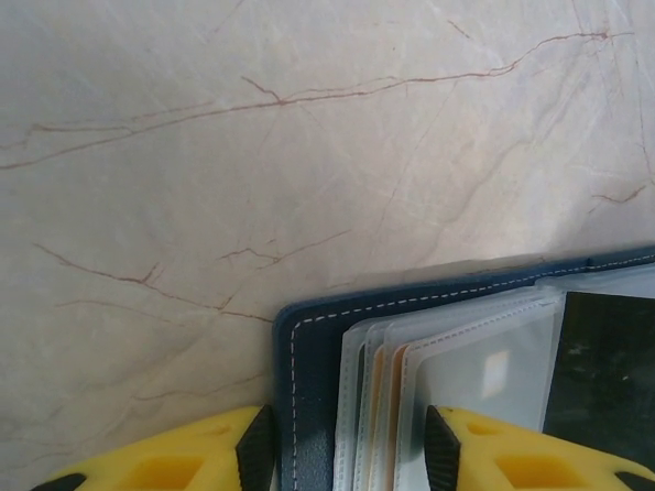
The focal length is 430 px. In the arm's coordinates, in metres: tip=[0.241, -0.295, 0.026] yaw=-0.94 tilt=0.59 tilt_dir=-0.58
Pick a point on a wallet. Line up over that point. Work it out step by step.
Wallet: at (309, 327)
Spot straight below the gripper: (349, 428)
Gap right in the image ≈ -0.006 m
Gap up in the image ≈ 0.023 m
Image right, in the arm's axes = (cos(yaw), sin(yaw)) = (cos(-0.94), sin(-0.94)) = (0.590, -0.808)
Image up, in the arm's axes = (-sin(yaw), cos(yaw)) = (0.808, 0.590)
Move = gap right · image right + gap up · image up = -0.006 · (0.590, -0.808) + 0.023 · (0.808, 0.590) = (0.015, 0.018) m
Goal = tip + move = (0.241, -0.295) + (0.015, 0.018) = (0.256, -0.277) m
Distance to move = √(0.015² + 0.018²) = 0.023 m
Lined up before moving (within 0.02 m)? 0.023 ≥ 0.02, so no
